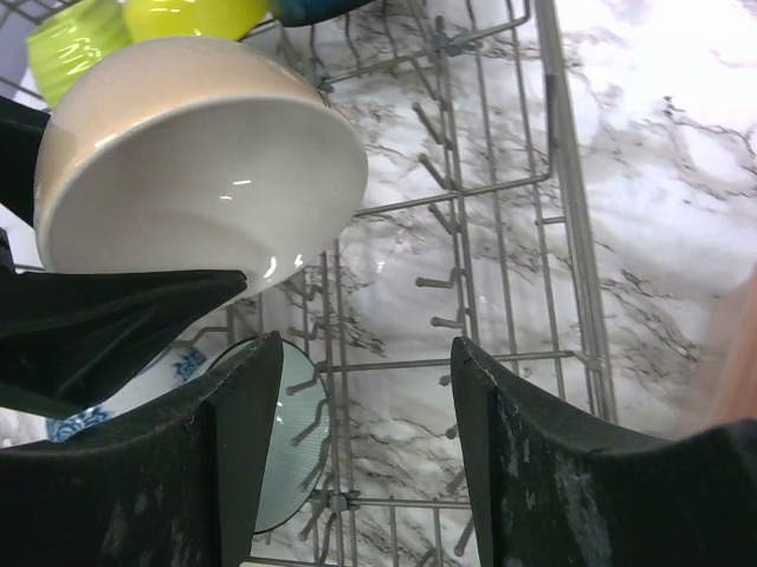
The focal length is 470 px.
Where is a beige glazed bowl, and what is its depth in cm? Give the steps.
Pixel: (193, 156)
Opposite edges: (42, 144), (365, 180)
Span in pixels = √((365 − 42)² + (180 − 144)²) = 325 px
True span ≈ 10.5 cm
Depth = focal length × true span / span in pixels = 470 × 10.5 / 325 = 15.2 cm
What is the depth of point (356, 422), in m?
0.356
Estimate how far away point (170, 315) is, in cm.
18.2
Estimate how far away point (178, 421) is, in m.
0.081
